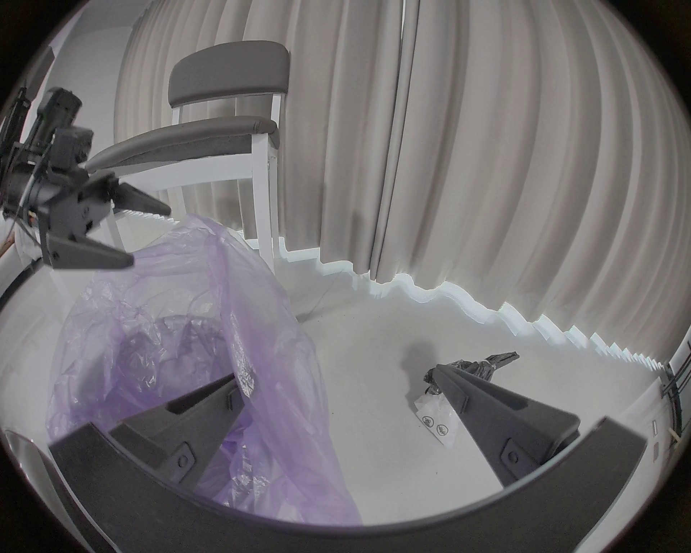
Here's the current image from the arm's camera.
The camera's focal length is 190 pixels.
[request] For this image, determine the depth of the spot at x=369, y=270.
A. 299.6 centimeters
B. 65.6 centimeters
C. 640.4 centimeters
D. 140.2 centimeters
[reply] B
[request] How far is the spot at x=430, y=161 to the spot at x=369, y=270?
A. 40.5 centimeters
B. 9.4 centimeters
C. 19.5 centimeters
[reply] A
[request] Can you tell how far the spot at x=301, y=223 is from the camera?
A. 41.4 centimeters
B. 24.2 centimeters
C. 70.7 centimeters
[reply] C
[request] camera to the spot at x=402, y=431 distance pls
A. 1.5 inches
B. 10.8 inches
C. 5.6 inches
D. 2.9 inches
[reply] B
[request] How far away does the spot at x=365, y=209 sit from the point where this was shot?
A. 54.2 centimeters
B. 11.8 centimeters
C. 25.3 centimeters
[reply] A
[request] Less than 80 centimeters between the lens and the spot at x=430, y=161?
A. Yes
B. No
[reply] A
